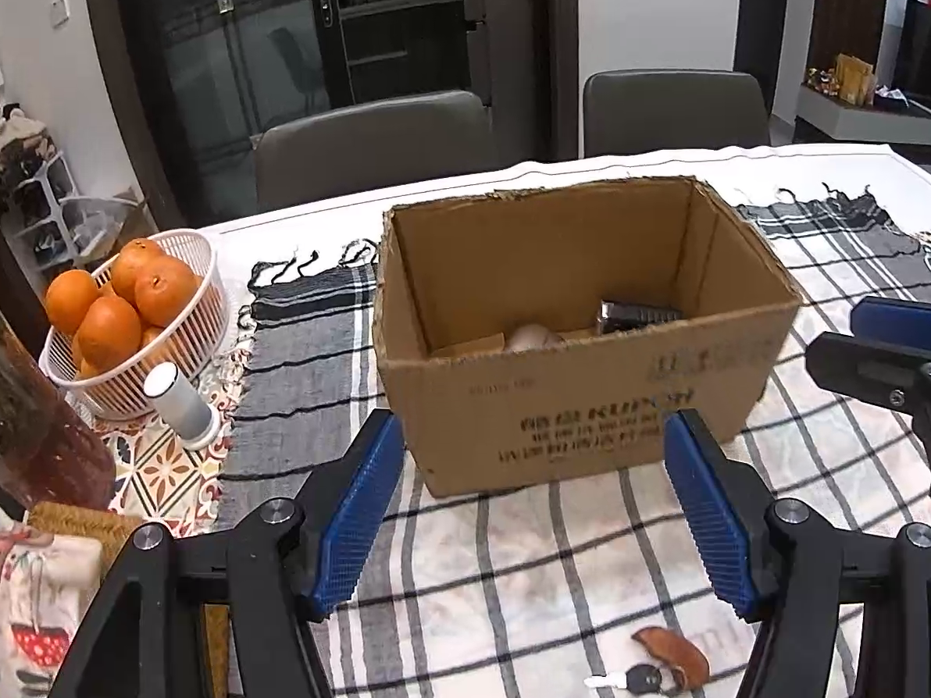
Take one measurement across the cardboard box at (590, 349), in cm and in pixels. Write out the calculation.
Physical span ~ 19.9 cm
Edges: (567, 188), (608, 470)
Span in pixels = sqrt((608 - 567)**2 + (470 - 188)**2) = 285 px
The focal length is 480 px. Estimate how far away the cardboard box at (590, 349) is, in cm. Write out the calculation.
Depth = focal length * physical span / span in pixels = 480 * 19.9 / 285 = 33.5 cm
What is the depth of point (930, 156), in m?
2.384
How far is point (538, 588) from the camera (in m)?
0.263
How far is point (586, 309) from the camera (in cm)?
41.0
